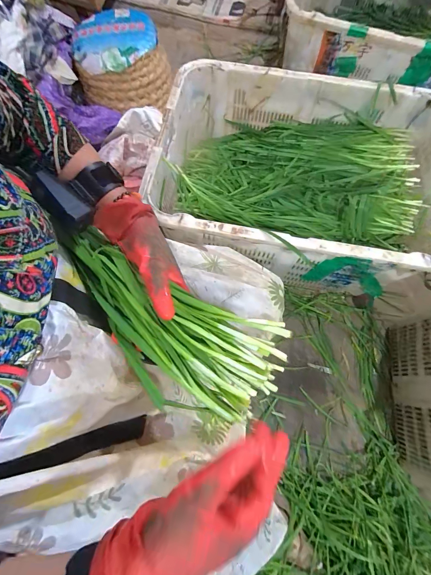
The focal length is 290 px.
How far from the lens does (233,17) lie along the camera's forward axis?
1327mm

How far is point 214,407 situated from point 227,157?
0.74 m

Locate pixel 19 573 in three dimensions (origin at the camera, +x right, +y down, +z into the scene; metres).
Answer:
(-0.153, 0.222, 0.238)

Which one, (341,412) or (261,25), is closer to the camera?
(341,412)

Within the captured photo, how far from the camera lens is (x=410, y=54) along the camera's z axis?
0.83 m

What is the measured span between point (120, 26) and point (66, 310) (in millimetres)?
1138

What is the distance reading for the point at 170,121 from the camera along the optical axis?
701mm

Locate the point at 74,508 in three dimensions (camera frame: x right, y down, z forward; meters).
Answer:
(-0.180, 0.281, 0.387)

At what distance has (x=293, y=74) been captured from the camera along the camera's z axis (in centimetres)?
71.3

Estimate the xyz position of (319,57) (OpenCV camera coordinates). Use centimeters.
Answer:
(34.4, -76.2, 92.3)

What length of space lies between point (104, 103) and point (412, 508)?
157.3 centimetres

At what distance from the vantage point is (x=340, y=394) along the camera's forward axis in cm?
84.0

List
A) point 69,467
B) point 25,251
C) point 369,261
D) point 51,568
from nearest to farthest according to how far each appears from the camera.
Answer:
point 25,251 → point 51,568 → point 69,467 → point 369,261

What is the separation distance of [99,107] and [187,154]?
38.6 centimetres

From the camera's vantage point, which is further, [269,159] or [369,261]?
[269,159]

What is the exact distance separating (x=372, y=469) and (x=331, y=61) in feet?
3.91

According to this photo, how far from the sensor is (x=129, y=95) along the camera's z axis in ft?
3.33

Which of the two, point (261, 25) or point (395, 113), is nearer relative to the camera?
point (395, 113)

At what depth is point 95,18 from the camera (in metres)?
1.00

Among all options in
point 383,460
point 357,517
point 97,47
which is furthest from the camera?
point 97,47

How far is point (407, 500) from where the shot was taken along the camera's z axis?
0.78 meters

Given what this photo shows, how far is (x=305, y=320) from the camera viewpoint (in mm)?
911

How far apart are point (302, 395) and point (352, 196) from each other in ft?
1.87
